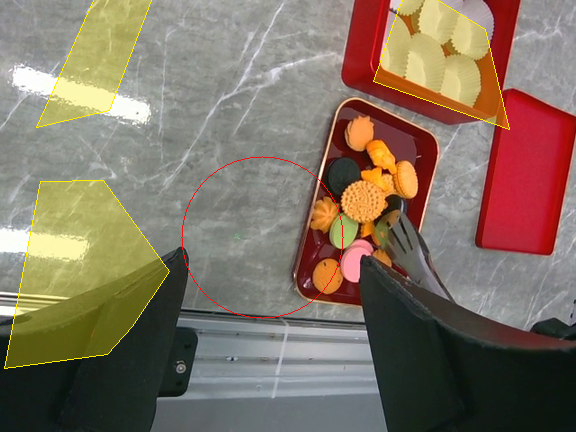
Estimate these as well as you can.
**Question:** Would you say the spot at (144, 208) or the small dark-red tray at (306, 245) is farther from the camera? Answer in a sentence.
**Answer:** It would be the small dark-red tray at (306, 245).

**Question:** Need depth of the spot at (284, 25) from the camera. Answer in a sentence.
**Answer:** It's roughly 37.6 cm from the lens.

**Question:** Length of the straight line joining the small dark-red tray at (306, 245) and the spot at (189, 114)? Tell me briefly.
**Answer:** Close to 19.1 cm.

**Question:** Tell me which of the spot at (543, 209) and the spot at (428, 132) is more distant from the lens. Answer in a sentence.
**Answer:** It would be the spot at (543, 209).

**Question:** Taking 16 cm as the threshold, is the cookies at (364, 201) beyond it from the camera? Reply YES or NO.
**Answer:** YES

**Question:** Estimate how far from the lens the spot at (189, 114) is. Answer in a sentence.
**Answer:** It's roughly 34.5 cm from the lens.

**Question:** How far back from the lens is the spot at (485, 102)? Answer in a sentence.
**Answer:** The camera is 45.7 cm from the spot at (485, 102).

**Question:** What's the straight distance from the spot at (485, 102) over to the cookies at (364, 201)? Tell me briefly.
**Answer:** Just about 22.5 cm.

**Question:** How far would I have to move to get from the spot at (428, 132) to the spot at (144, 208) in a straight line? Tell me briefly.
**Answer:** Close to 35.3 cm.

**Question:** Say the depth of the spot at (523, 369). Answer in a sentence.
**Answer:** The camera is 4.8 cm from the spot at (523, 369).

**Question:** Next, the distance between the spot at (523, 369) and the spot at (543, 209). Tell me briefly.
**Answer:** Just about 69.7 cm.

